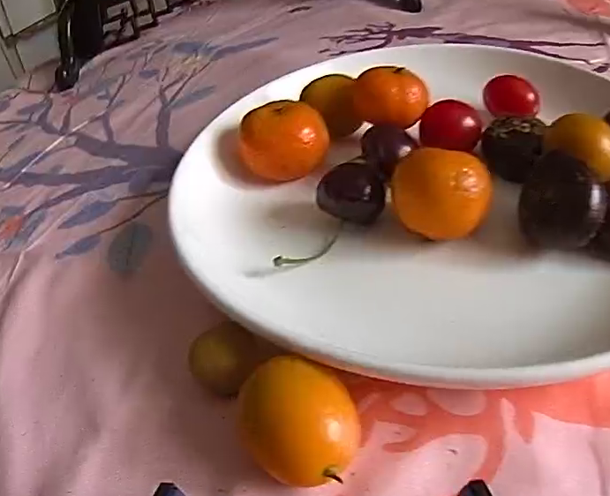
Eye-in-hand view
which of point (x=5, y=474) and point (x=513, y=96) does the camera see from farther away
Answer:
point (x=513, y=96)
Camera distance of point (x=383, y=229)? I need it in mm.
Answer:
233 mm
closer one? point (x=571, y=73) / point (x=157, y=298)
Answer:
point (x=157, y=298)
